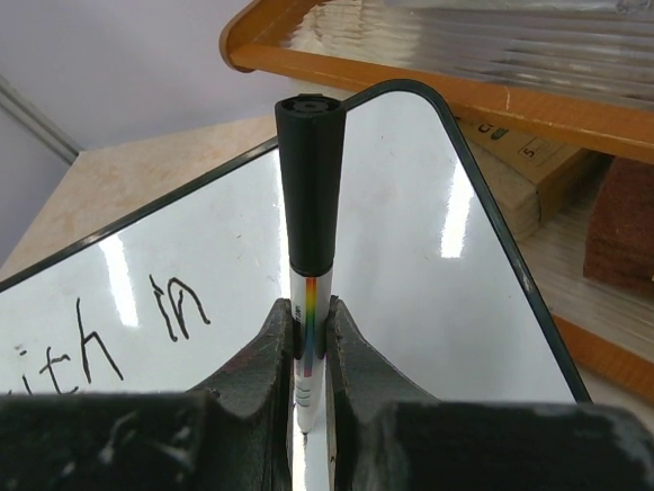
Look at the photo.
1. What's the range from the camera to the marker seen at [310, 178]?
8.6 centimeters
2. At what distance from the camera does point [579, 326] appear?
27.9 centimeters
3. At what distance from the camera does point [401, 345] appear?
19.5 centimeters
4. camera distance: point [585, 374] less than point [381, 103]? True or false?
False
